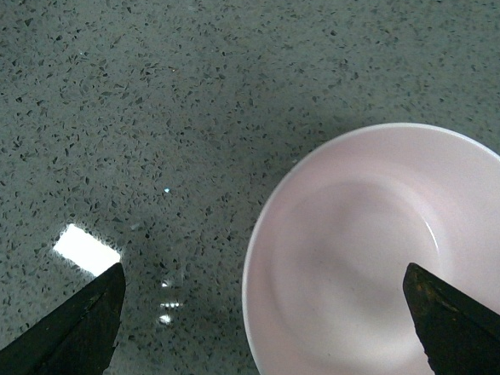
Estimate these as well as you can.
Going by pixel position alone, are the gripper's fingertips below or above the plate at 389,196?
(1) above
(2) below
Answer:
2
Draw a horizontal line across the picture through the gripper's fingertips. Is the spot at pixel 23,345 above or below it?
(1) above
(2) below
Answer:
2
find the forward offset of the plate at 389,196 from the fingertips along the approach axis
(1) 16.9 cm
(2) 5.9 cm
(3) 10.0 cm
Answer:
2
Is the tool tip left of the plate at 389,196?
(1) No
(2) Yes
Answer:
2
